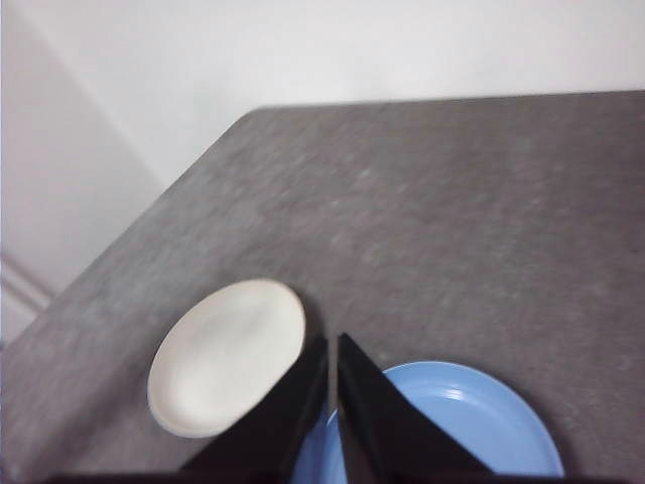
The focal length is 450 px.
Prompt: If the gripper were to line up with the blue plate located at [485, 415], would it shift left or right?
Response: Right

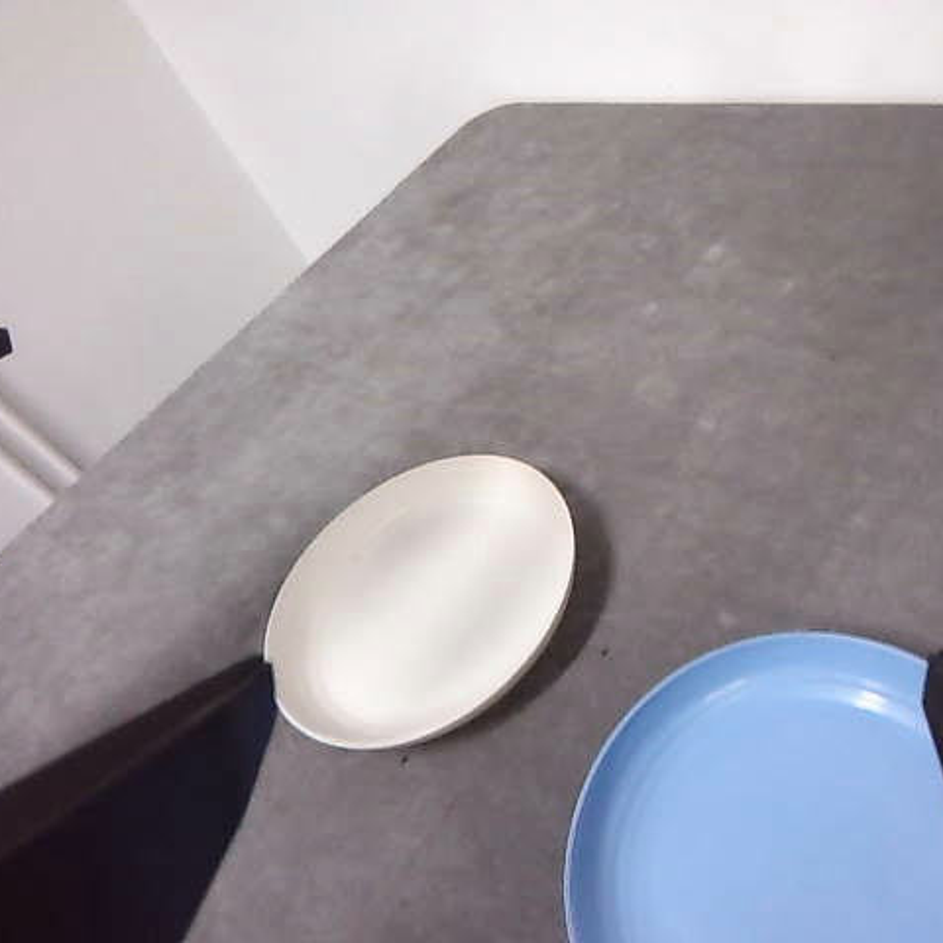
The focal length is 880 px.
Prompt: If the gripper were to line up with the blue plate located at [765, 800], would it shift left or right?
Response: Right

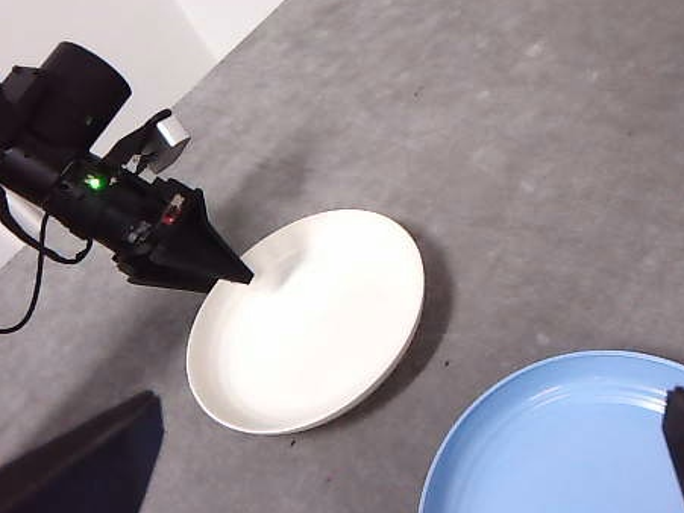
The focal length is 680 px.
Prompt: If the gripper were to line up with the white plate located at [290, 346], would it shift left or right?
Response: Left

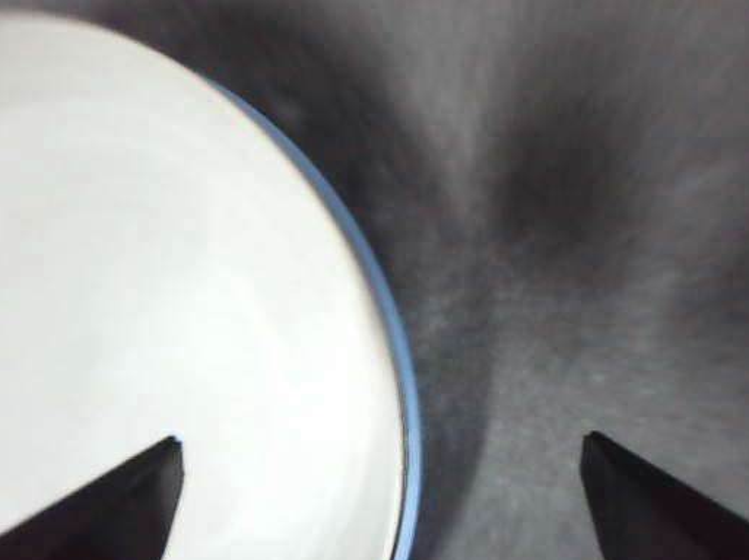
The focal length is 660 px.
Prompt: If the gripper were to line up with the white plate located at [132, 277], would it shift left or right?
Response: Left

